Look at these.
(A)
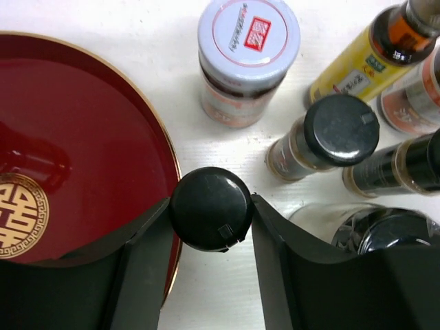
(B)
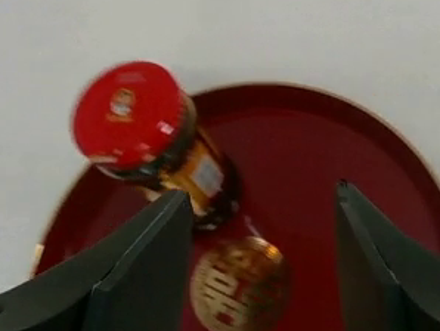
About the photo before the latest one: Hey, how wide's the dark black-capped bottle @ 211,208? 4.1 cm.
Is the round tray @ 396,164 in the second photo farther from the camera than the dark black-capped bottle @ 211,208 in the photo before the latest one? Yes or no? Yes.
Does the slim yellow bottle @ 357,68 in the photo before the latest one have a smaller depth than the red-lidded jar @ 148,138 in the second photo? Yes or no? Yes.
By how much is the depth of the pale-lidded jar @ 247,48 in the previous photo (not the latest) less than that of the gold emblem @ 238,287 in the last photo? 24.2 cm.
